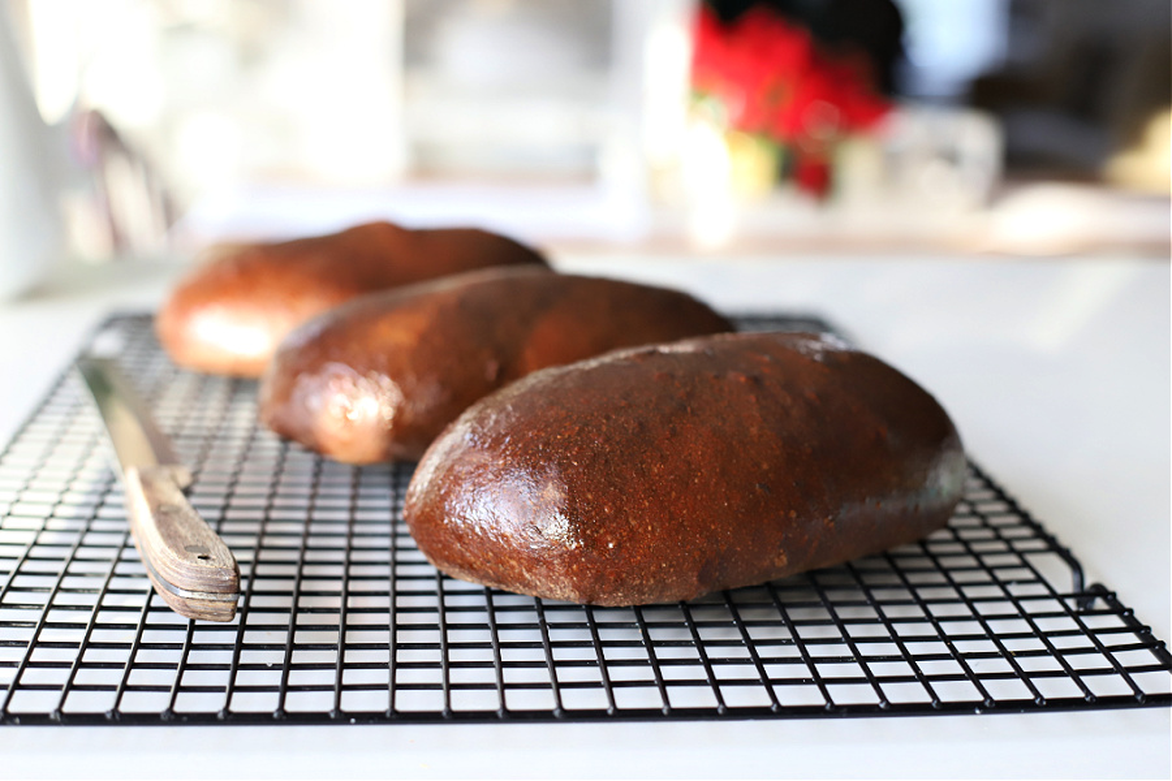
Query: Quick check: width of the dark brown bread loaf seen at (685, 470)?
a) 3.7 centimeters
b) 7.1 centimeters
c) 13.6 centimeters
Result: b
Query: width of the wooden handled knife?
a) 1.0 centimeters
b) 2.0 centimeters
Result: b
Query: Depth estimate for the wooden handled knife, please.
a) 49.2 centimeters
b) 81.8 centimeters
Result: a
